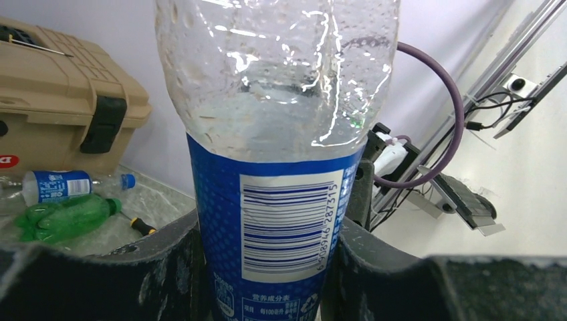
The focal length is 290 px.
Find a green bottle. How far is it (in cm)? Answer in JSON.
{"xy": [52, 222], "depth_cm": 39.4}
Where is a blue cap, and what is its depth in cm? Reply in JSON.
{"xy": [128, 180], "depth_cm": 58.1}
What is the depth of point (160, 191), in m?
0.67
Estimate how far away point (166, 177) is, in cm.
74.7
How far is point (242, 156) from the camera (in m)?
0.07
